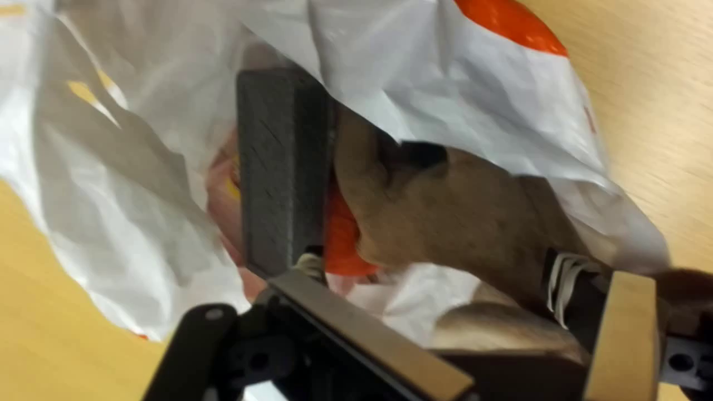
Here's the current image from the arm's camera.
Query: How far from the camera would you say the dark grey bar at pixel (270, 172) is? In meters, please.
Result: That's 0.215 m.
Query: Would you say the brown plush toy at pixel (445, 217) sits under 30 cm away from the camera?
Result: Yes
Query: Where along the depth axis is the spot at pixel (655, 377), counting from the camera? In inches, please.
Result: Close to 3.1 in.
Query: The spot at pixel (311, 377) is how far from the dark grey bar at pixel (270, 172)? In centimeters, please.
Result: Close to 13.3 cm.
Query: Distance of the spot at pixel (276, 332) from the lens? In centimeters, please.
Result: I'd estimate 10.9 cm.
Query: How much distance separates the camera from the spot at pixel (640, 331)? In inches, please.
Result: It's about 3.7 in away.
